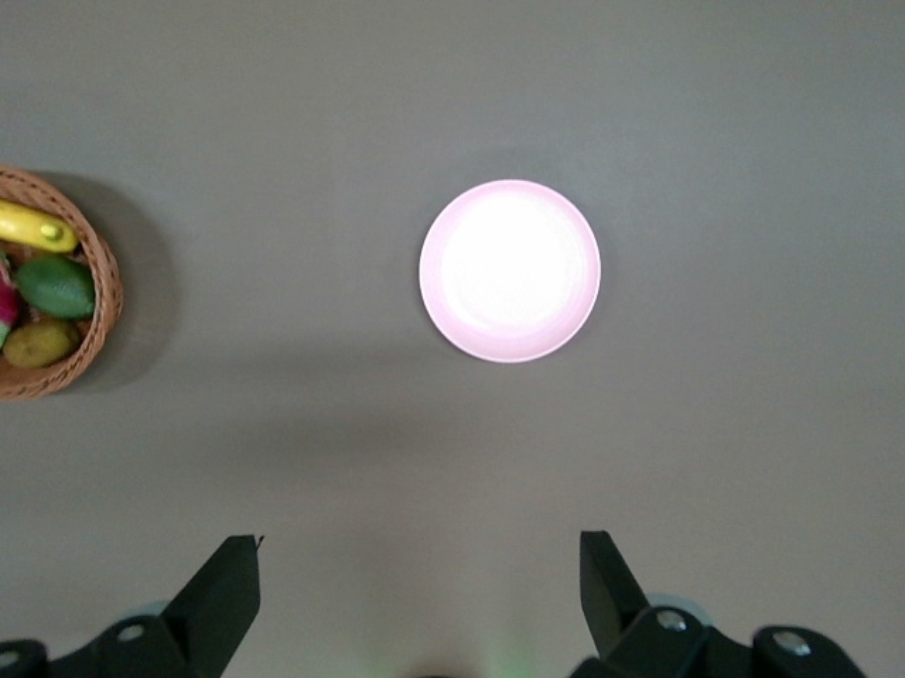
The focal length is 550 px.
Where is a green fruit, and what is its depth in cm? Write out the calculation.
Pixel: (54, 283)
Edges: (55, 254), (55, 315)
Size in the image = 315 - 254 = 61 px
True size ~ 6.4 cm
Depth = focal length * true size / size in the image = 550 * 6.4 / 61 = 57.7 cm
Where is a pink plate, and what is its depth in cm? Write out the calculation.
Pixel: (511, 254)
Edges: (510, 180), (510, 362)
Size in the image = 362 - 180 = 182 px
True size ~ 19.9 cm
Depth = focal length * true size / size in the image = 550 * 19.9 / 182 = 60.1 cm
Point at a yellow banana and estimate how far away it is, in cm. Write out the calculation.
Pixel: (23, 225)
Edges: (33, 245), (41, 212)
Size in the image = sqrt((41 - 33)**2 + (245 - 212)**2) = 34 px
True size ~ 3.5 cm
Depth = focal length * true size / size in the image = 550 * 3.5 / 34 = 56.6 cm
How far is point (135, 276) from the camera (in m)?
0.624
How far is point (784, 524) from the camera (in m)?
0.662
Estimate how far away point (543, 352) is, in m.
0.610
